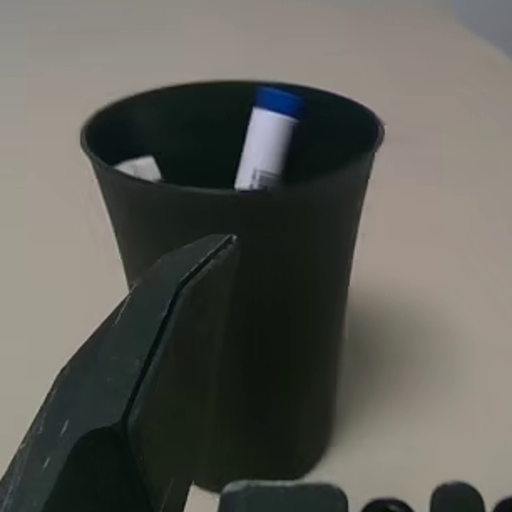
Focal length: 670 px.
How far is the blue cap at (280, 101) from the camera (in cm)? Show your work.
True span ~ 1.7 cm
Edge pixels: (256, 94), (302, 108)
Span in the image = sqrt((302 - 256)**2 + (108 - 94)**2) = 48 px
Depth = focal length * true span / span in the image = 670 * 1.7 / 48 = 23.7 cm
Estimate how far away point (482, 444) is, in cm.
24.3
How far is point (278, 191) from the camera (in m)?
0.171
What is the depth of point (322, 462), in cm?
23.2
